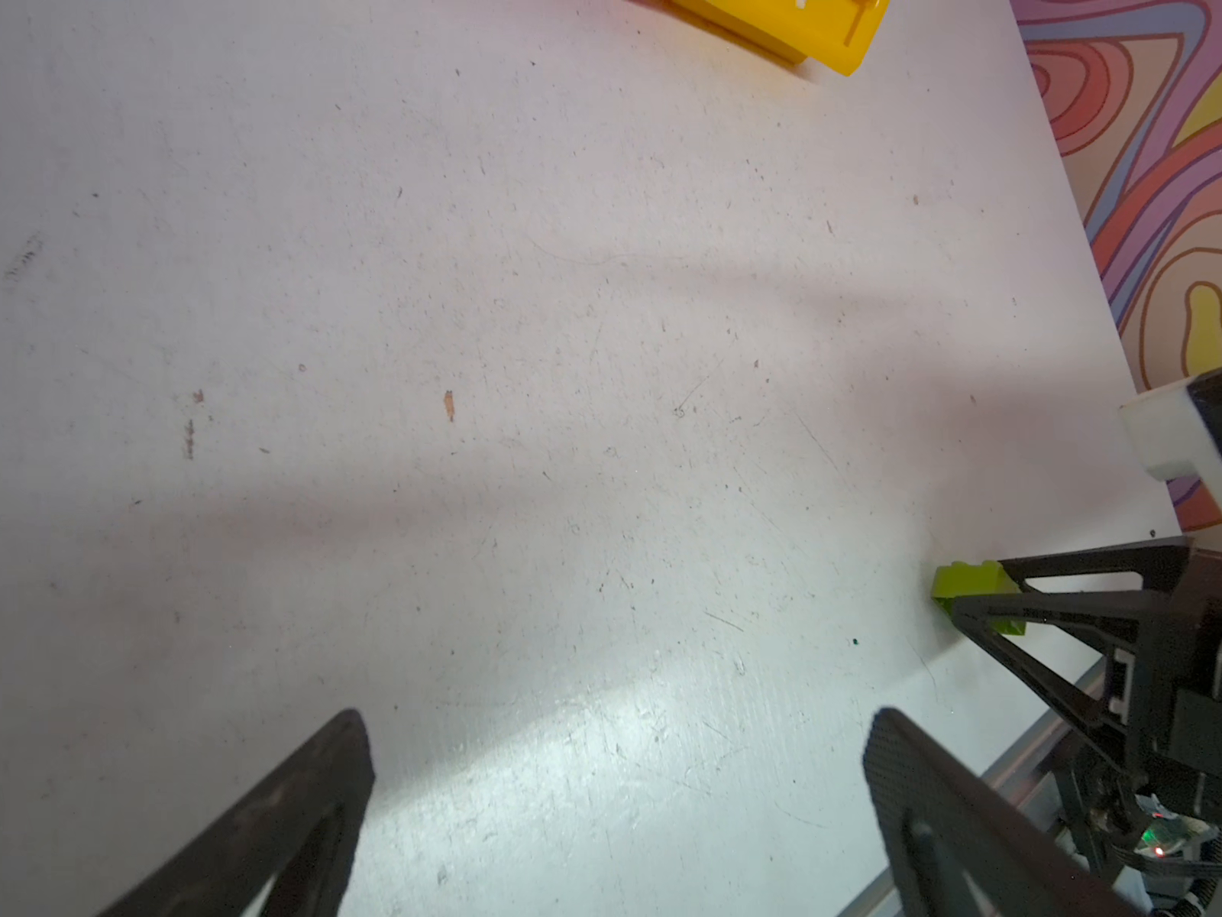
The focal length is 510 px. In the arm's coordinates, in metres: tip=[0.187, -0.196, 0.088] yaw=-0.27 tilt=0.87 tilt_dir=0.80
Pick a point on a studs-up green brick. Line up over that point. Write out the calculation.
Studs-up green brick: pixel (961, 578)
Spot straight below the gripper: (484, 687)
Gap right in the picture: about 0.249 m
Gap up in the picture: about 0.034 m
Picture right, in the arm's axes = (cos(yaw), sin(yaw)) = (cos(-0.27), sin(-0.27)) = (0.964, -0.267)
Picture up, in the arm's axes = (-sin(yaw), cos(yaw)) = (0.267, 0.964)
Move = gap right * picture right + gap up * picture up = 0.249 * (0.964, -0.267) + 0.034 * (0.267, 0.964) = (0.249, -0.034) m
Goal = tip + move = (0.187, -0.196) + (0.249, -0.034) = (0.436, -0.230) m
Distance to move = sqrt(0.249^2 + (-0.034)^2) = 0.251 m
Already lined up (within 0.02 m)? 0.251 >= 0.02, so no
